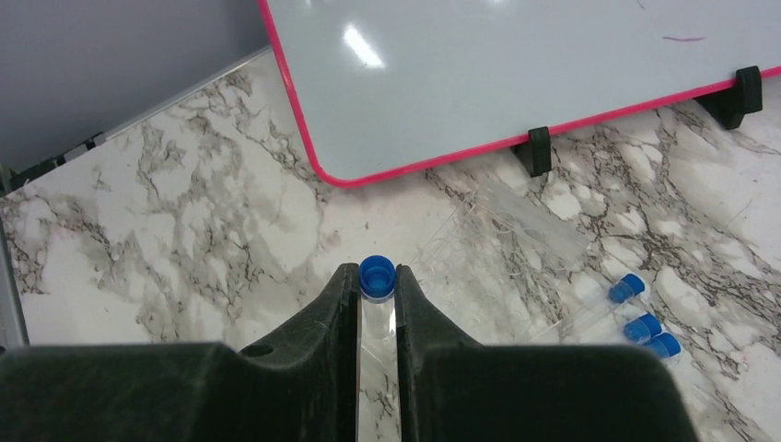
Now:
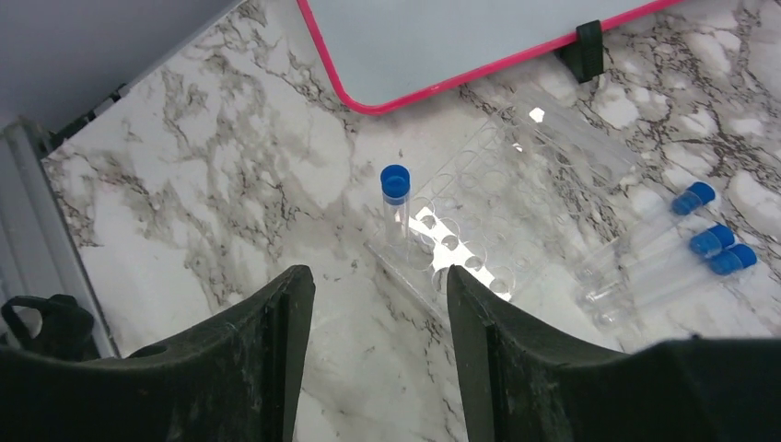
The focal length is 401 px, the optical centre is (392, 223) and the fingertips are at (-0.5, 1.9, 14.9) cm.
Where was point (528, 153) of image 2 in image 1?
[485, 236]
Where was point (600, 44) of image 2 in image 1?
[548, 146]
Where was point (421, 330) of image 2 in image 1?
[373, 401]
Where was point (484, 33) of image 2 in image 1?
[451, 127]
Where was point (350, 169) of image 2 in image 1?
[317, 237]
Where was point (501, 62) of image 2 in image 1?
[464, 152]
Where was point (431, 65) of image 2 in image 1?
[401, 149]
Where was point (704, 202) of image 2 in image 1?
[635, 292]
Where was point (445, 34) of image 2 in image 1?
[416, 124]
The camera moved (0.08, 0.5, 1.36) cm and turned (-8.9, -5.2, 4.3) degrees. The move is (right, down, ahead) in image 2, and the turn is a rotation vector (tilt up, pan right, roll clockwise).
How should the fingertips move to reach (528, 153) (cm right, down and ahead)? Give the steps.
Match in image 1: (485, 236)
Lens distortion: small, but there's too little parallax to triangulate reliably
Depth ≈ 25.3 cm
Right of the camera = (x - centre x) · depth / focal length = (528 - 392) · 25.3 / 401 = 8.6 cm
Down from the camera = (y - centre y) · depth / focal length = (153 - 223) · 25.3 / 401 = -4.4 cm
Offset = (right, down, depth) - fingertips = (8.6, -4.4, 25.3) - (-0.5, 1.9, 14.9) = (9.1, -6.3, 10.4) cm
Is that point where the fingertips would close? no
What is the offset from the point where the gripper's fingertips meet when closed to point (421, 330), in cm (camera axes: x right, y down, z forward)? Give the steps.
Match in image 1: (373, 401)
Lens distortion: small
With the camera's turn undone = (373, 401) rotated by (8.9, 5.2, -4.3) degrees = (420, 330)
Parallax in x = 420 - 421 = -1 px, too small to triangulate
Depth ≈ 23.5 cm
Right of the camera = (x - centre x) · depth / focal length = (421 - 392) · 23.5 / 401 = 1.7 cm
Down from the camera = (y - centre y) · depth / focal length = (330 - 223) · 23.5 / 401 = 6.3 cm
Offset = (right, down, depth) - fingertips = (1.7, 6.3, 23.5) - (-0.5, 1.9, 14.9) = (2.2, 4.4, 8.6) cm
Is that point where the fingertips would close? no
